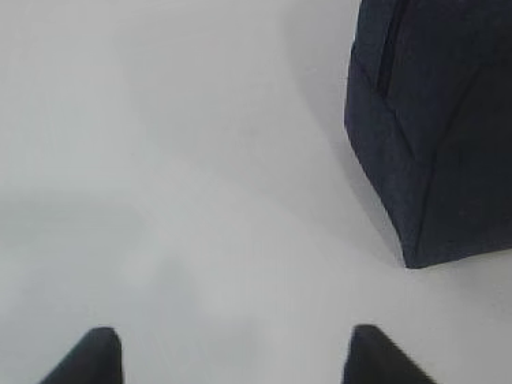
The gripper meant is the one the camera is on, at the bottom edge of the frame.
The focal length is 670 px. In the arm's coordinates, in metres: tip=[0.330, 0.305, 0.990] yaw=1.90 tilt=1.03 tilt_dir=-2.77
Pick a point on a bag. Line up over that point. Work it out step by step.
Bag: at (505, 82)
Spot straight below the gripper: below the image
Offset right in the image ≈ 0.092 m
Offset up in the image ≈ 0.124 m
Image right, in the arm's axes = (cos(yaw), sin(yaw)) = (cos(1.90), sin(1.90)) = (-0.323, 0.946)
Image up, in the arm's axes = (-sin(yaw), cos(yaw)) = (-0.946, -0.323)
Move = offset right × image right + offset up × image up = 0.092 × (-0.323, 0.946) + 0.124 × (-0.946, -0.323) = (-0.147, 0.047) m
New position = tip + move = (0.330, 0.305) + (-0.147, 0.047) = (0.183, 0.352) m
Distance to move = √((-0.147)² + 0.047²) = 0.154 m
Lined up already (within 0.02 m)? 0.154 ≥ 0.02, so no
